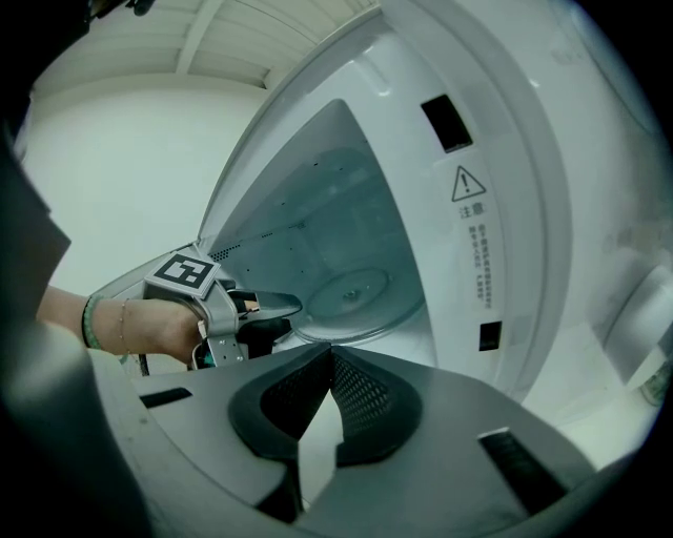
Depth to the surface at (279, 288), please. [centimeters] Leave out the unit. 33.9
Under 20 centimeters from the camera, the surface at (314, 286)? No.
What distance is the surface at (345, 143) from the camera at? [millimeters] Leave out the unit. 101
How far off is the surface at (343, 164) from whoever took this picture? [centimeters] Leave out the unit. 20.3
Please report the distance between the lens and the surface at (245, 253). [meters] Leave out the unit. 0.281
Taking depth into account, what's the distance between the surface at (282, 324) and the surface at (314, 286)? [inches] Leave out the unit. 8.1
